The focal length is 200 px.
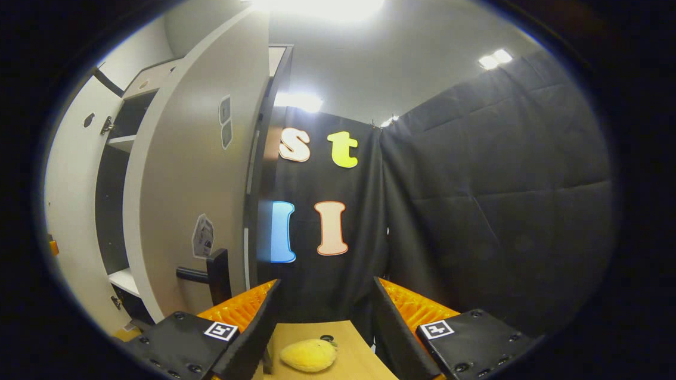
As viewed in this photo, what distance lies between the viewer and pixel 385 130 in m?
1.278

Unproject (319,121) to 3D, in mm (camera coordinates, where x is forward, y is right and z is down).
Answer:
(1174, -114, -519)

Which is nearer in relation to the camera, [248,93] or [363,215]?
[248,93]

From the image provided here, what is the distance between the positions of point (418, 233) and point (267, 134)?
2.515ft

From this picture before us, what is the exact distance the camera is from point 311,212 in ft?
2.937

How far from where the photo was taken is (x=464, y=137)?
603 mm

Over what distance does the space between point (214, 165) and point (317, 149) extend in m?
0.947

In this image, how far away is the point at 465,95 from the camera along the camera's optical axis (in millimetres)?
578

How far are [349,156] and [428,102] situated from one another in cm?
61.6

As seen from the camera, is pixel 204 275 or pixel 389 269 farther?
pixel 389 269

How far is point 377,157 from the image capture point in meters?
1.244

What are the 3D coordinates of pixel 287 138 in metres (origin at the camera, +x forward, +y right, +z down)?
(0.937, -0.264, -0.311)

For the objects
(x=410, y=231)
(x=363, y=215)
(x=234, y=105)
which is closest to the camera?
(x=234, y=105)

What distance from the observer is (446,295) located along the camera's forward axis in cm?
51.6

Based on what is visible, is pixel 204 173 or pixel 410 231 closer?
pixel 204 173

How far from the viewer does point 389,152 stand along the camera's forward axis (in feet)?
3.860

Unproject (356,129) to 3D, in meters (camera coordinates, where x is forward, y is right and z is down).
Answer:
(1.310, 0.136, -0.500)

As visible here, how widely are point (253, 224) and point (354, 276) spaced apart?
81.0 cm

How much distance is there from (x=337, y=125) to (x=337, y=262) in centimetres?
98.3

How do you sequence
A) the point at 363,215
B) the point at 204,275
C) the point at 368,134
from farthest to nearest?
the point at 368,134 → the point at 363,215 → the point at 204,275

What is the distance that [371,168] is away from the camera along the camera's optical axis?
1.187 meters

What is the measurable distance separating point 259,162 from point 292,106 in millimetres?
995

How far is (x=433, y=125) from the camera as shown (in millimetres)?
797
